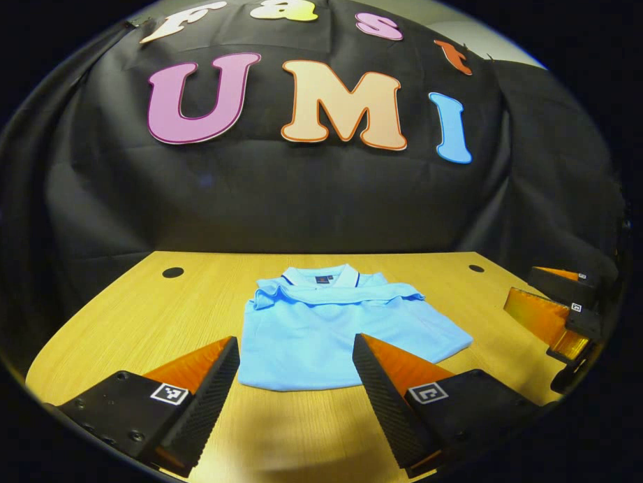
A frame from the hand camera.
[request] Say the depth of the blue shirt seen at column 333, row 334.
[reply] 302 millimeters.
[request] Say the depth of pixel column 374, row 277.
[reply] 468 millimeters.
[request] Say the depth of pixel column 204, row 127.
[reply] 419 millimeters.
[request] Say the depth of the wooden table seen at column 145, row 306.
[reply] 296 millimeters.
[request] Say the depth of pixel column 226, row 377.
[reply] 96 millimeters.
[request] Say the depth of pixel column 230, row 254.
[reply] 569 millimeters.
